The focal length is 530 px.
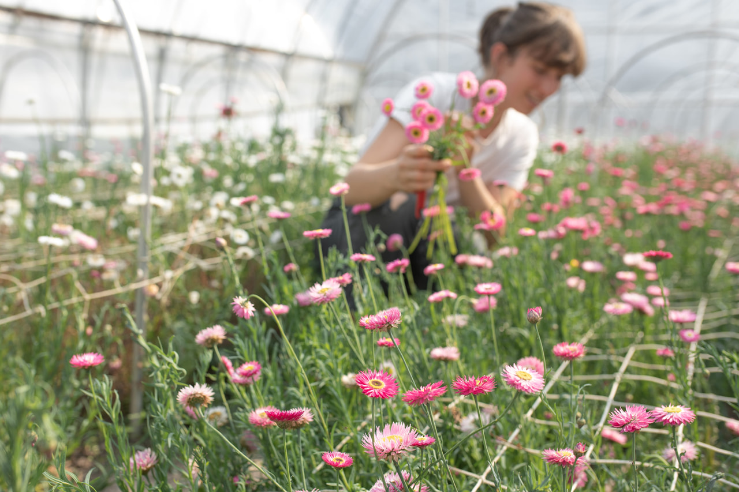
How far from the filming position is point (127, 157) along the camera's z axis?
5.25 meters

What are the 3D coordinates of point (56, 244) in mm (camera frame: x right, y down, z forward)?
(-738, -4, 1254)

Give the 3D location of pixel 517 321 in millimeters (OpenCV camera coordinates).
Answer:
(388, 198, 1391)

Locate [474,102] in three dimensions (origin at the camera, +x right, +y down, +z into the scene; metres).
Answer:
(0.38, -0.52, 1.91)

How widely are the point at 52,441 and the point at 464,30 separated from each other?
524 inches

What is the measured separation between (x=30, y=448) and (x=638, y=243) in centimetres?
231

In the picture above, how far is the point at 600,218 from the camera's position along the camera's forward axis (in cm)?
269

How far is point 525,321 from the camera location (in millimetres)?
1352

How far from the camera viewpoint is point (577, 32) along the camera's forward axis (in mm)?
1794

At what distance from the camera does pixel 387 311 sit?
2.08 ft

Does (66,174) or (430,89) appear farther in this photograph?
(66,174)

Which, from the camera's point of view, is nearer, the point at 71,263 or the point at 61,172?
the point at 71,263

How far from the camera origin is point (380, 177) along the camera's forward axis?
4.96 feet

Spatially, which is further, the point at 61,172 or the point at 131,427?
the point at 61,172

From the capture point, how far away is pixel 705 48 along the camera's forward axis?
12.3 meters

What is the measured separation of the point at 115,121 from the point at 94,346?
6.47 metres

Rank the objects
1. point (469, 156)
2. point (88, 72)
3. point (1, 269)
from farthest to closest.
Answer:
point (88, 72), point (469, 156), point (1, 269)

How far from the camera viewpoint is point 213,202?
2.11 meters

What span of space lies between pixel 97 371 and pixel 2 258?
0.77 m

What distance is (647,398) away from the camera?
1.36 metres

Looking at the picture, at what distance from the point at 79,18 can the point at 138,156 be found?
3.74 metres

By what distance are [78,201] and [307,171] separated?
1.16 m

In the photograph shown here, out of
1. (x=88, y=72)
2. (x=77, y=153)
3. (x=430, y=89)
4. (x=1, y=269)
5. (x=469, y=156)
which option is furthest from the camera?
(x=88, y=72)
